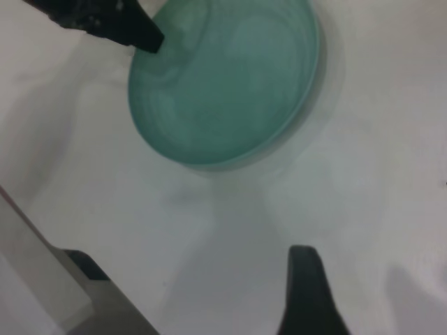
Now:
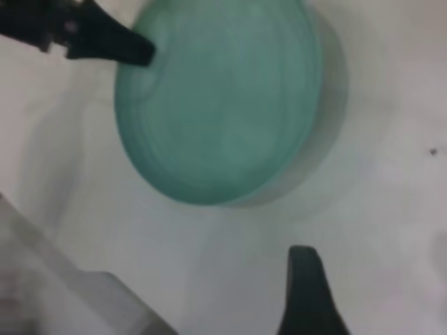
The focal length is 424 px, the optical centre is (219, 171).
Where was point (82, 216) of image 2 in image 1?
[62, 191]
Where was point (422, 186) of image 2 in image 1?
[434, 218]
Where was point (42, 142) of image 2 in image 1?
[29, 106]
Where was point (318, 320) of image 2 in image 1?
on the gripper
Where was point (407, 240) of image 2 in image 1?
[411, 267]
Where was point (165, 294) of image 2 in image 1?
[146, 285]
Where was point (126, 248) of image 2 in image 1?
[109, 231]
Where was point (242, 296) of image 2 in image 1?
[231, 298]
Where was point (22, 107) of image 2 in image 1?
[13, 67]
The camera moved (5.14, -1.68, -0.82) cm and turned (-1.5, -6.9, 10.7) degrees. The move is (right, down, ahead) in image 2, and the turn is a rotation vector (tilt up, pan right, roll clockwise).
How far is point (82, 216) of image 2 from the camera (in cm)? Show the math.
Match in image 1: (62, 191)
Lens distortion: small
Corrected for the turn = (62, 191) rotated by (1.5, 6.9, -10.7) degrees = (123, 203)
Disparity in x = 123 - 82 = 41 px
Pixels from centre = 123 - 219 = -96 px
Depth = (focal length * move right - pixels from centre * move ahead) / disparity = (424 * 5.14 - (-96) * (-0.82)) / 41 = (2179.36 - 78.72) / 41 = 2100.64 / 41 = 51.2 cm
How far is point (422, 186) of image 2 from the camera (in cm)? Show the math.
Match in image 1: (434, 218)
Lens distortion: small
Corrected for the turn = (434, 218) rotated by (1.5, 6.9, -10.7) degrees = (507, 161)
Disparity in x = 507 - 422 = 85 px
Pixels from centre = 507 - 219 = 288 px
Depth = (focal length * move right - pixels from centre * move ahead) / disparity = (424 * 5.14 - 288 * (-0.82)) / 85 = (2179.36 - (-236.16)) / 85 = 2415.52 / 85 = 28.4 cm
